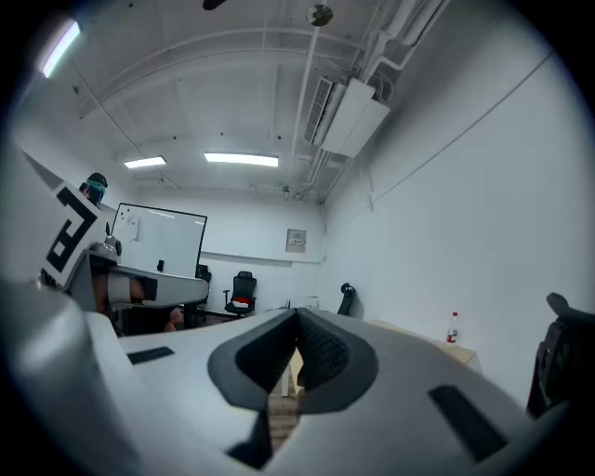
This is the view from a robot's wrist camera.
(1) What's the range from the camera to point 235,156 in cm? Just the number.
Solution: 200
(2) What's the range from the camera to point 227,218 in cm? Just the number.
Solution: 333
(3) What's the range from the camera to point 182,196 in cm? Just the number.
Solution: 321
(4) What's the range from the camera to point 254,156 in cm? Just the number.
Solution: 202
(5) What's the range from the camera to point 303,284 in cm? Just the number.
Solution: 336
